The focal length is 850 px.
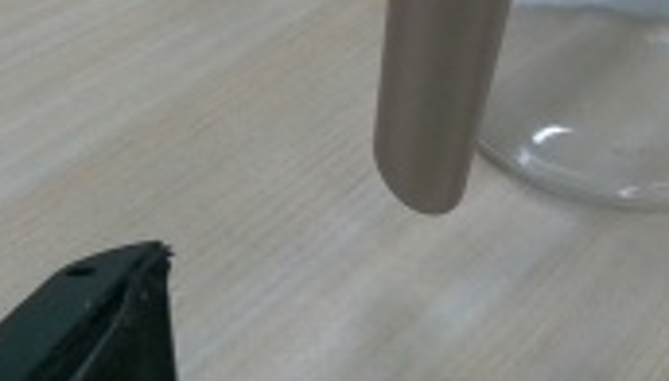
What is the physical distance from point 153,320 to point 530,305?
0.079 metres

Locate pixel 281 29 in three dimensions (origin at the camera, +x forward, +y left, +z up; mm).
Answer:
(199, 11, 37)

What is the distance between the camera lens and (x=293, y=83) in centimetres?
18.7

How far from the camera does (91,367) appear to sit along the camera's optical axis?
77mm

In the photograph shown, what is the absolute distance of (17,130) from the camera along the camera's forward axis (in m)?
0.178

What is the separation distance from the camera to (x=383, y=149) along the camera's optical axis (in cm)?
13.3

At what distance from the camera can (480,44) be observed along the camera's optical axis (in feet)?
0.363

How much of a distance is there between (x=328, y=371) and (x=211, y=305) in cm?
2.4

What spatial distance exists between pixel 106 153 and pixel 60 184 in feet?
0.036

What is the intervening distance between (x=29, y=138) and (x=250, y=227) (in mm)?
51

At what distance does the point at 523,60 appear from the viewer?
0.183 meters

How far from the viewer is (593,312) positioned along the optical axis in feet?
0.486

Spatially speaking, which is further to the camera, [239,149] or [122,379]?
[239,149]

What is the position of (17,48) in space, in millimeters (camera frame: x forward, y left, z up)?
(195, 69, 31)

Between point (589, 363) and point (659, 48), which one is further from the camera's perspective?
point (659, 48)

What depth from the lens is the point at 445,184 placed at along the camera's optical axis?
129 mm

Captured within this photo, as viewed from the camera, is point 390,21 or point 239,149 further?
point 239,149
